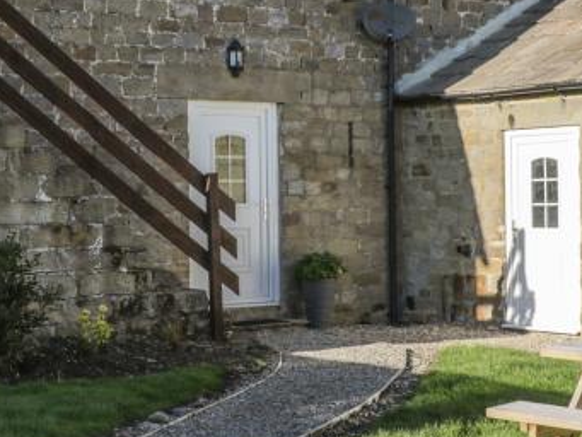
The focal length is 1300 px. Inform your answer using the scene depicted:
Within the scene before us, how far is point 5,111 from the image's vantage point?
1086cm

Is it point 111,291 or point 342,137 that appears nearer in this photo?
point 111,291

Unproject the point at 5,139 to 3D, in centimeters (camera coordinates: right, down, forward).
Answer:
(-234, -65, 1067)

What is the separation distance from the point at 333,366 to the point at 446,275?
13.8ft

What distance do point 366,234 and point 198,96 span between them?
8.70ft

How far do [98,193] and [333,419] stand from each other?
3.79m

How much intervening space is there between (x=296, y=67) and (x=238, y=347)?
3917mm

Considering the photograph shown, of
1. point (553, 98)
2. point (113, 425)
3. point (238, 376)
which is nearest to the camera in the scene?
point (113, 425)

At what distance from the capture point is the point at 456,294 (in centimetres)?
1451

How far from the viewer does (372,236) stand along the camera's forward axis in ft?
49.1

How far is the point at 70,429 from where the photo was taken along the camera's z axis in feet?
27.0

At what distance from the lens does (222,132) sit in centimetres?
1400

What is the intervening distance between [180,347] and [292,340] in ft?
5.45

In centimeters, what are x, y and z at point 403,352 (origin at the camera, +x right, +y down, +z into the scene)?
(99, 118, 1141)

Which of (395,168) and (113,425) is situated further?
(395,168)

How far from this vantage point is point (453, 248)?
572 inches

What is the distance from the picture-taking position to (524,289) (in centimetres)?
1372

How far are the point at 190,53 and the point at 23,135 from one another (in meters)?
3.33

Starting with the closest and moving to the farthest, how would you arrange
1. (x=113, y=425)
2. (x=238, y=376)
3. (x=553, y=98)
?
(x=113, y=425)
(x=238, y=376)
(x=553, y=98)

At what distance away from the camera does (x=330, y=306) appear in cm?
1426

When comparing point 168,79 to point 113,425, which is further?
point 168,79

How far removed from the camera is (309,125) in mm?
14506

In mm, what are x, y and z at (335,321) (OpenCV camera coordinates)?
(497, 1153, 14492)
